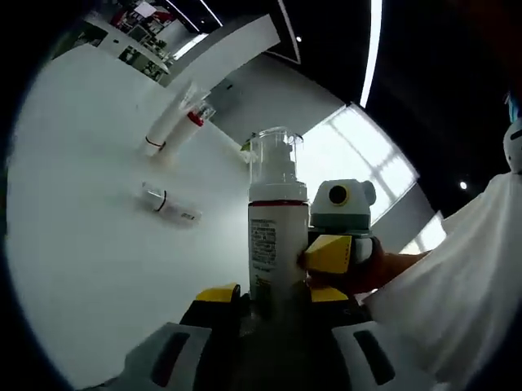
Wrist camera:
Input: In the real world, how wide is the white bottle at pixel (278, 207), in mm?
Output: 30 mm
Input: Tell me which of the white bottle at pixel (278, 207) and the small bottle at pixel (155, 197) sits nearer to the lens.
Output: the white bottle
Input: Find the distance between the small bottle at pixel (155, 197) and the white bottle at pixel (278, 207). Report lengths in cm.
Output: 22.2 cm
